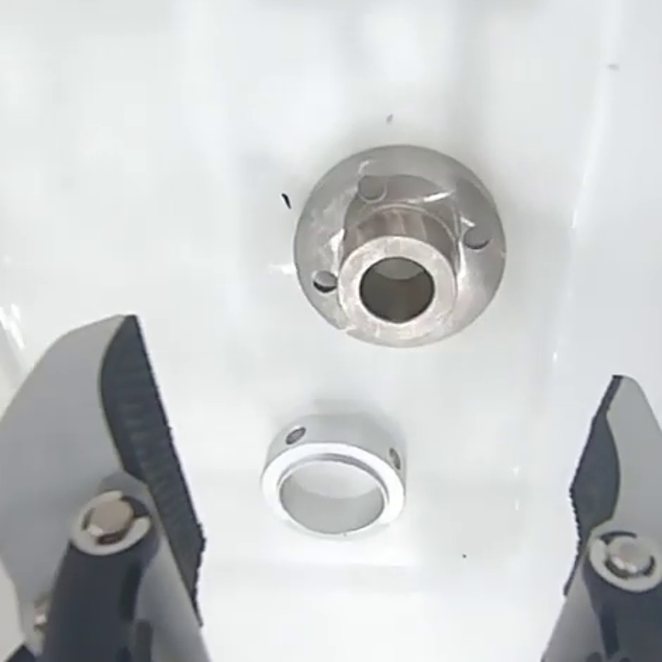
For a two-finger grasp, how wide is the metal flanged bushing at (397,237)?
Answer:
5.5 centimetres
